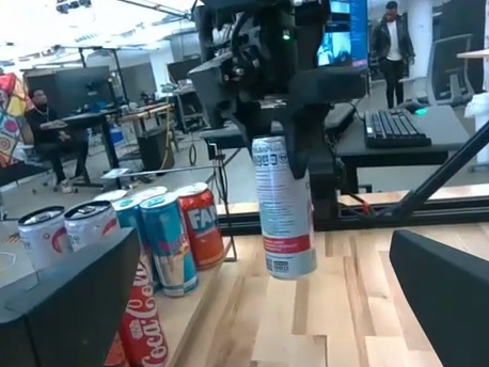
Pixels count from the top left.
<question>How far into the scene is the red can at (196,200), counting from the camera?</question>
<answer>500 mm</answer>
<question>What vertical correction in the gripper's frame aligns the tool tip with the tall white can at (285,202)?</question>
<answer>Down by 85 mm</answer>
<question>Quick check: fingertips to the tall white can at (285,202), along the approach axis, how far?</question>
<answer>233 mm</answer>
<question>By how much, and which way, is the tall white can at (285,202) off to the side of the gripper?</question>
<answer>Right by 41 mm</answer>
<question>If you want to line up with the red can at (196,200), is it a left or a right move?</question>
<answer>Left</answer>
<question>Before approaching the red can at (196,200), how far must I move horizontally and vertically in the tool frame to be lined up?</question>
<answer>Left by 66 mm, down by 138 mm</answer>
